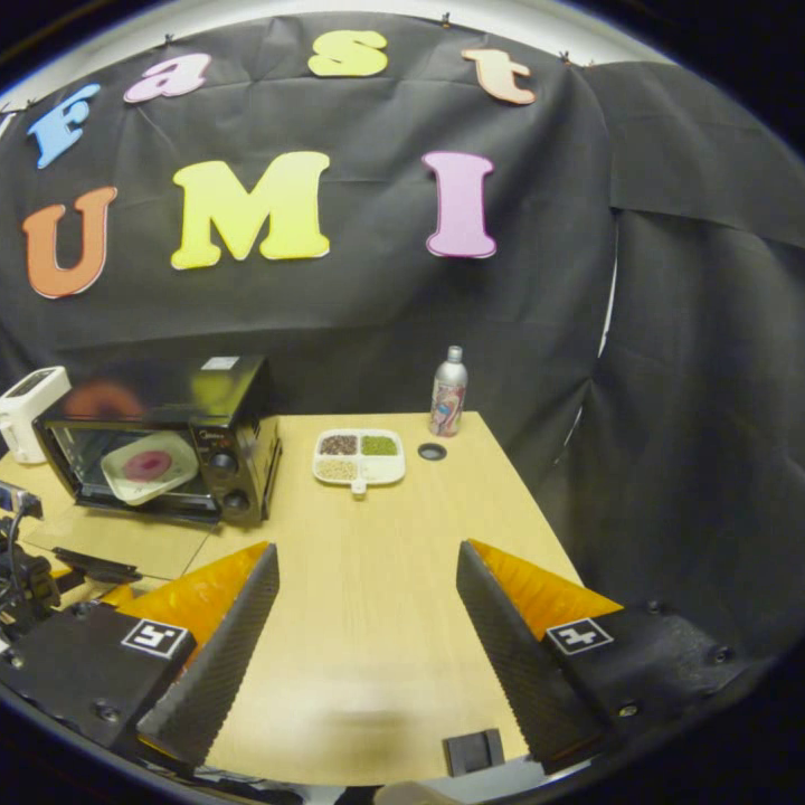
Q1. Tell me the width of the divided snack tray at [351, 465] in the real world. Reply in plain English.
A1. Measured across, the divided snack tray at [351, 465] comes to 15.6 cm.

